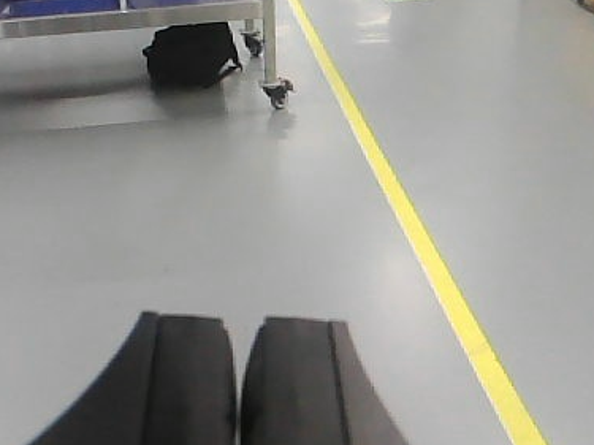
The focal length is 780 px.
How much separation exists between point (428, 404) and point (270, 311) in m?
0.403

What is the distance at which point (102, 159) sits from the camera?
2401 mm

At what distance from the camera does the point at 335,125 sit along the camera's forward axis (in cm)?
262.0

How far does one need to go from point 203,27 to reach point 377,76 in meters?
0.700

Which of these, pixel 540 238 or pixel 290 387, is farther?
pixel 540 238

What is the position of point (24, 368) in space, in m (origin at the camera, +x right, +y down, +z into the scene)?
(-0.535, 0.288, 1.517)

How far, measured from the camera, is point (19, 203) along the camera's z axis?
2150 mm

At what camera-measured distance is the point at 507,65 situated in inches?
124.46

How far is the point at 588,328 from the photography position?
1652 millimetres

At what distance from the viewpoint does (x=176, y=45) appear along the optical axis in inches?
115.86

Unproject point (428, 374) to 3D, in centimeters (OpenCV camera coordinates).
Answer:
(24.5, 28.4, 151.6)

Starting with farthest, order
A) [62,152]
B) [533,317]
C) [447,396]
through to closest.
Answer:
1. [62,152]
2. [533,317]
3. [447,396]

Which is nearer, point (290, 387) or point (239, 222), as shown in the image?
point (290, 387)

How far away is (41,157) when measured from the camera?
2420 millimetres

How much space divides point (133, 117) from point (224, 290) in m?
1.167

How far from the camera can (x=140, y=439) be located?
0.088m

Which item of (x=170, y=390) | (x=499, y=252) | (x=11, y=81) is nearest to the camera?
(x=170, y=390)

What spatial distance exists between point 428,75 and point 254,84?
67.0 cm

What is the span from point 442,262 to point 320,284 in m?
0.300

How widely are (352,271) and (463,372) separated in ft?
1.299

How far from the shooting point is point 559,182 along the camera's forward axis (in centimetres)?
224.6

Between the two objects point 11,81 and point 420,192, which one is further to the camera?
point 11,81

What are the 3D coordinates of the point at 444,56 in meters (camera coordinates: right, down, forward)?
(0.601, -0.684, 3.276)
